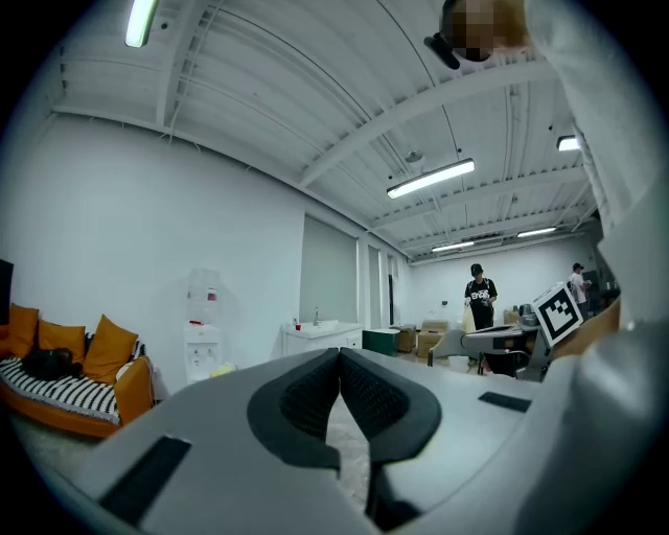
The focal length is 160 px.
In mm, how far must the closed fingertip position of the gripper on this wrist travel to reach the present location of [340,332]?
1840

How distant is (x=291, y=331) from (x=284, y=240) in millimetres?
1133

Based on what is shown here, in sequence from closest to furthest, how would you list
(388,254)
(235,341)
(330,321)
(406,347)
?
(235,341) → (330,321) → (406,347) → (388,254)

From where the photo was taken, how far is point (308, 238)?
7.924ft

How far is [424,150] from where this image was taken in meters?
1.553

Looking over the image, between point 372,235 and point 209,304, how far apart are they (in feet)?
11.468

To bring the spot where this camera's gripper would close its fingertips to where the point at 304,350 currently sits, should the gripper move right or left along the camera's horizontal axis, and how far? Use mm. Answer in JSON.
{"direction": "left", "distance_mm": 336}

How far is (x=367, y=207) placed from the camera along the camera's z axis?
288.6cm

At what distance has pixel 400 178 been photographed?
2086mm

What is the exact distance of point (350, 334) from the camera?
1.957 metres

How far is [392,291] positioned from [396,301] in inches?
12.99

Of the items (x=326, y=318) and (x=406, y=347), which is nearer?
(x=326, y=318)

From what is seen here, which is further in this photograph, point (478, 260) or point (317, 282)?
point (478, 260)

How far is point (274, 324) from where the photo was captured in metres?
1.712

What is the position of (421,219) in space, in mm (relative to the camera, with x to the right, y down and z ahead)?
(1874, -1115, 3198)

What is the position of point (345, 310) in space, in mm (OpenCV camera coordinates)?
(141, 748, 2806)

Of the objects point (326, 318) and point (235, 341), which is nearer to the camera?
point (235, 341)

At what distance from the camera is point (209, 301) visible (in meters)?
1.078

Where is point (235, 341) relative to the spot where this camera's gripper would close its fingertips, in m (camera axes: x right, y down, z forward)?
(-1.046, 0.676, 1.256)

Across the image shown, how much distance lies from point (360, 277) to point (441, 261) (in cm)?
309.2

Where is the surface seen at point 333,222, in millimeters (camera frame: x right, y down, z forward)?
(-67, -864, 2781)

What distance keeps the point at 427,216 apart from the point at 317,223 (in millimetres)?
2336

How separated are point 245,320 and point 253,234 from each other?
0.960 m

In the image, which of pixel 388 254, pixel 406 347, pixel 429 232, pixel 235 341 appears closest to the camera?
pixel 235 341

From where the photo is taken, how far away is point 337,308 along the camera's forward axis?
265.8cm

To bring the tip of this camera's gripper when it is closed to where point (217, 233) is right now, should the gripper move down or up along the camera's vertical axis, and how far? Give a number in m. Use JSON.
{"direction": "up", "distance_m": 0.429}

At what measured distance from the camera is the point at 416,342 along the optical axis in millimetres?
3483
